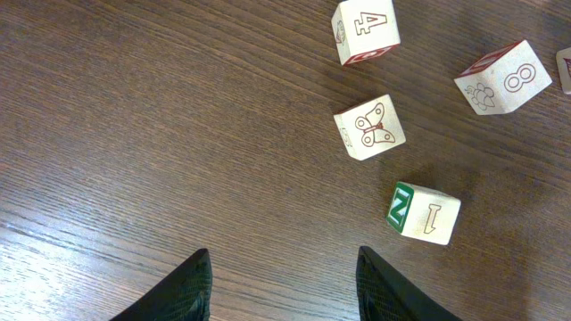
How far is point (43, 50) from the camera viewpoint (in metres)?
0.19

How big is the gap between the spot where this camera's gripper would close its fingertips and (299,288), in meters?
0.13

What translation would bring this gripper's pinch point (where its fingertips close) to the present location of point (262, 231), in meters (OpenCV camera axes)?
(-0.016, 0.017, 0.113)

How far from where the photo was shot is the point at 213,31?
192 millimetres

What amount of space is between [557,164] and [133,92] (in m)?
0.30

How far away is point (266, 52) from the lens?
0.19 metres

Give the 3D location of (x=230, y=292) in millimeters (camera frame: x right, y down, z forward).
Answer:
(-41, 97, 214)

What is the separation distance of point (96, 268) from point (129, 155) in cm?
8.9

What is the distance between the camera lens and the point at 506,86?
16.7cm

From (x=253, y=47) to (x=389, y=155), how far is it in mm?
119

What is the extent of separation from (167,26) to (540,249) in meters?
0.31

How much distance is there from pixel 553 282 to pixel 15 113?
406 mm

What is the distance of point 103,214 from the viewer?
8.13 inches

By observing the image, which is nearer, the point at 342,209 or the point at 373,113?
the point at 373,113

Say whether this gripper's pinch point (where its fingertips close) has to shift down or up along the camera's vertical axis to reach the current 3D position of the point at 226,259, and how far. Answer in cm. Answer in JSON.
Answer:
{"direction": "down", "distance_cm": 3.8}

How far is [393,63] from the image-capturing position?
0.20 m

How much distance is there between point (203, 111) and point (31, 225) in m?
0.15

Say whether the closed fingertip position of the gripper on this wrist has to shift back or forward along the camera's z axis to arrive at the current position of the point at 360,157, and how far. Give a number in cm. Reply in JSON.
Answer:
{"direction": "forward", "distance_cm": 7.8}

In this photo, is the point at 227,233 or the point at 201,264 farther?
the point at 227,233

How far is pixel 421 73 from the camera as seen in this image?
197mm

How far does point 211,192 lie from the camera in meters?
0.20

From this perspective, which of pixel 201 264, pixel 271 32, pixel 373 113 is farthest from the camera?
pixel 271 32

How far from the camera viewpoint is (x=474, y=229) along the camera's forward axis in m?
0.21

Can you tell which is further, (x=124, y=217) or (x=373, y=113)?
(x=124, y=217)

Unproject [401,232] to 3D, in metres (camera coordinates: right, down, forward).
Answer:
(0.071, 0.044, 0.179)

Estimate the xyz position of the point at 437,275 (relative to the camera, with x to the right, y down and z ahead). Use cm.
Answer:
(11.2, 8.5, 21.4)

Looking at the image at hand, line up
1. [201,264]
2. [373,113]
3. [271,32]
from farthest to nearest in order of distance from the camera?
[271,32]
[373,113]
[201,264]
